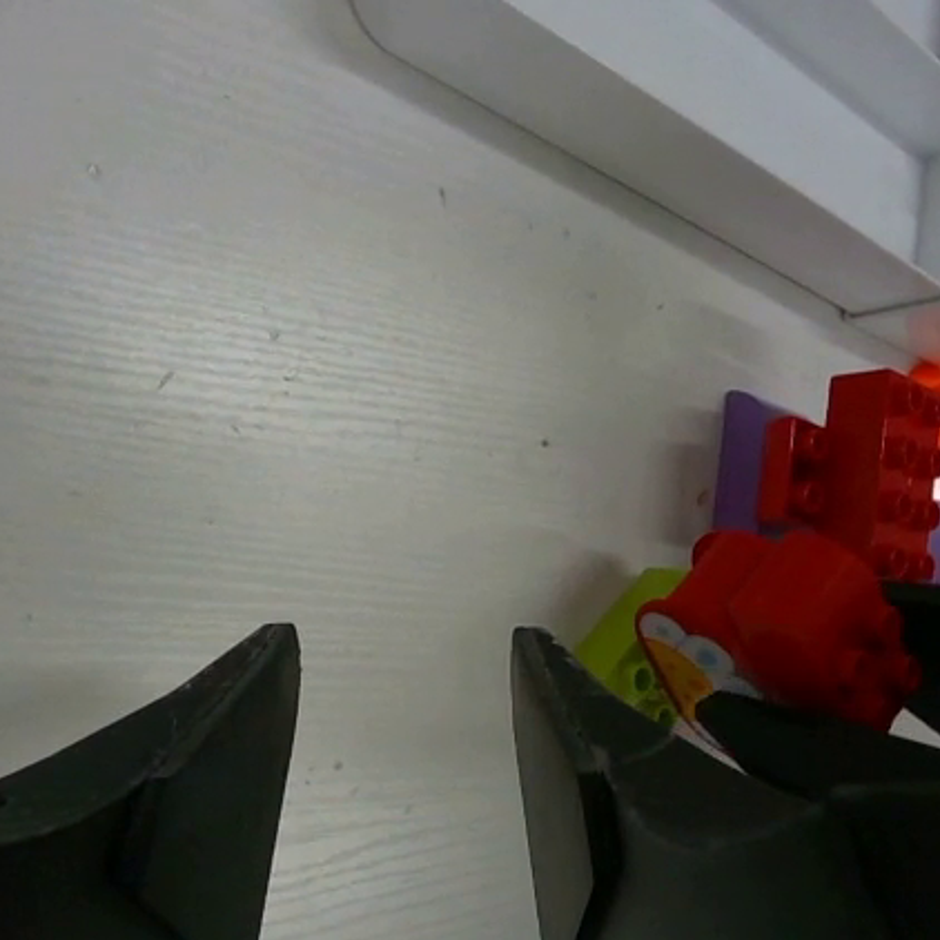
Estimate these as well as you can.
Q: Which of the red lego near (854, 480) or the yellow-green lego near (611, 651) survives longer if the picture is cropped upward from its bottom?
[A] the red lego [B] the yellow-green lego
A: A
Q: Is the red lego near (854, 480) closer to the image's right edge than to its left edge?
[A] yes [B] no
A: A
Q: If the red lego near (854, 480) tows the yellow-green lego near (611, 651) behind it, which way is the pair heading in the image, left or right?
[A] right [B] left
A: A
